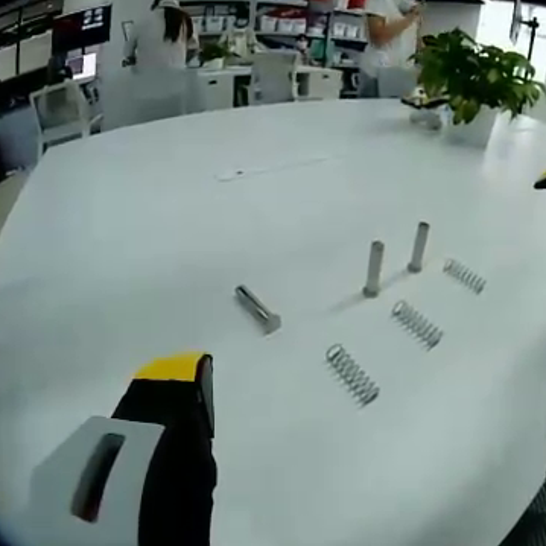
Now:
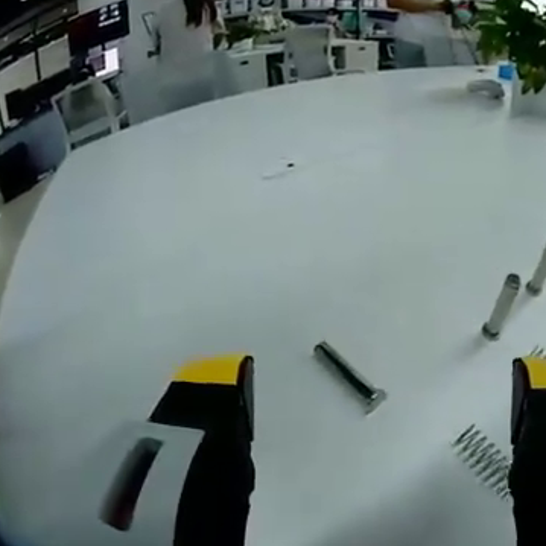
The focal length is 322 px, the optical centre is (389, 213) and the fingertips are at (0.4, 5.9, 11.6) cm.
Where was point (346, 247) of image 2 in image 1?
[274, 231]
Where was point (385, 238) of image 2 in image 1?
[305, 227]
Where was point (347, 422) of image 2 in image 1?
[251, 338]
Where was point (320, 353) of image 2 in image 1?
[239, 293]
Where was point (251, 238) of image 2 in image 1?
[204, 221]
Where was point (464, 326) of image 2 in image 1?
[350, 288]
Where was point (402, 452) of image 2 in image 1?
[287, 361]
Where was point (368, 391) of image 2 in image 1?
[268, 318]
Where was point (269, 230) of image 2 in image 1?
[219, 217]
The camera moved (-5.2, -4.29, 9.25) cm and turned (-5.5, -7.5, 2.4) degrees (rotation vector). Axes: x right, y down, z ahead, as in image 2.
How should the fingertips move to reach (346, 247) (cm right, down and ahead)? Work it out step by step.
Same point in image 1: (274, 231)
Lens distortion: small
Without the rotation = (274, 231) rotated by (5.5, 7.5, -2.4) degrees = (320, 204)
Parallax in y = 204 − 247 = -43 px
Pixels from centre = 204 − 213 = -9 px
Depth = (focal length × move down − pixels from centre × move ahead) / parallax = (322 × (-4.29) − (-9) × 9.25) / (-43) = (-1381.38 − (-83.25)) / (-43) = -1298.13 / (-43) = 30.2 cm
Right of the camera = (x − centre x) × depth / focal length = (346 − 389) × 30.2 / 322 = -4.0 cm
Down from the camera = (y − centre y) × depth / focal length = (247 − 213) × 30.2 / 322 = 3.2 cm
From the fingertips = (right, down, depth) − fingertips = (-4.0, 3.2, 30.2) − (0.4, 5.9, 11.6) = (-4.4, -2.7, 18.6) cm
Between the fingers? no
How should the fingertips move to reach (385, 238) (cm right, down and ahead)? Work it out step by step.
Same point in image 1: (305, 227)
Lens distortion: small
Without the rotation = (305, 227) rotated by (5.5, 7.5, -2.4) degrees = (349, 199)
Parallax in y = 199 − 238 = -39 px
Pixels from centre = 199 − 213 = -14 px
Depth = (focal length × move down − pixels from centre × move ahead) / parallax = (322 × (-4.29) − (-14) × 9.25) / (-39) = (-1381.38 − (-129.5)) / (-39) = -1251.88 / (-39) = 32.1 cm
Right of the camera = (x − centre x) × depth / focal length = (385 − 389) × 32.1 / 322 = -0.4 cm
Down from the camera = (y − centre y) × depth / focal length = (238 − 213) × 32.1 / 322 = 2.5 cm
From the fingertips = (right, down, depth) − fingertips = (-0.4, 2.5, 32.1) − (0.4, 5.9, 11.6) = (-0.8, -3.4, 20.5) cm
Between the fingers? no
